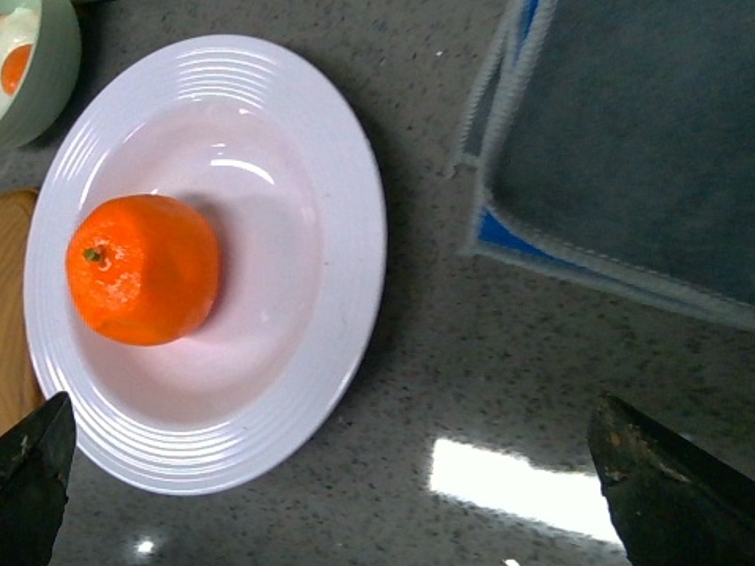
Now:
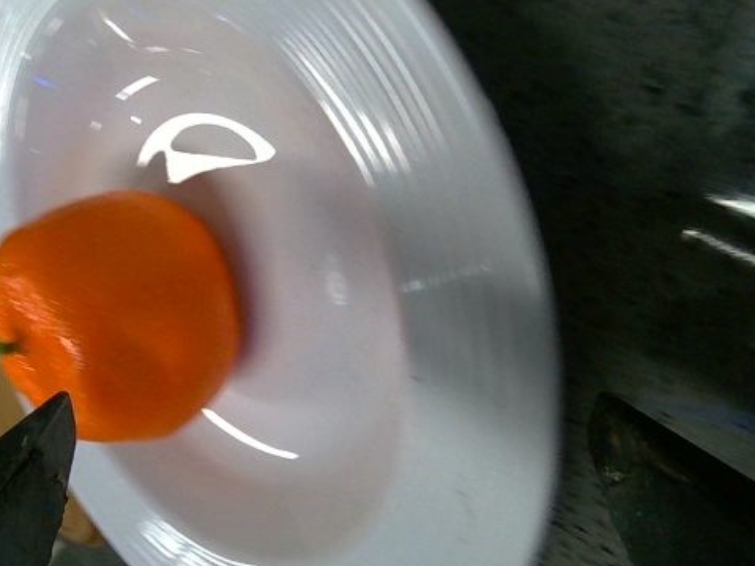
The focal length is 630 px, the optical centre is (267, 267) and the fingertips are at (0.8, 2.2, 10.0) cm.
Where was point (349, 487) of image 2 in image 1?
[274, 363]
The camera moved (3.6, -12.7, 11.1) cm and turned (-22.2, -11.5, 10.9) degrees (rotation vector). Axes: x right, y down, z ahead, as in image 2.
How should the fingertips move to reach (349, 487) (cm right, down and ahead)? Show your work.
Match in image 1: (274, 363)
Lens distortion: small
With the camera's turn undone = (274, 363) rotated by (22.2, 11.5, -10.9) degrees = (399, 99)
Disparity in y = 99 - 487 = -388 px
Pixels from centre = 99 - 267 = -168 px
Depth = (focal length × move down - pixels from centre × move ahead) / disparity = (630 × (-12.7) - (-168) × 11.1) / (-388) = (-8001 - (-1864.8)) / (-388) = -6136.2 / (-388) = 15.8 cm
Right of the camera = (x - centre x) × depth / focal length = (349 - 267) × 15.8 / 630 = 2.1 cm
Down from the camera = (y - centre y) × depth / focal length = (487 - 267) × 15.8 / 630 = 5.5 cm
From the fingertips = (right, down, depth) - fingertips = (2.1, 5.5, 15.8) - (0.8, 2.2, 10.0) = (1.3, 3.3, 5.8) cm
Would closing now pinch that exact spot? no
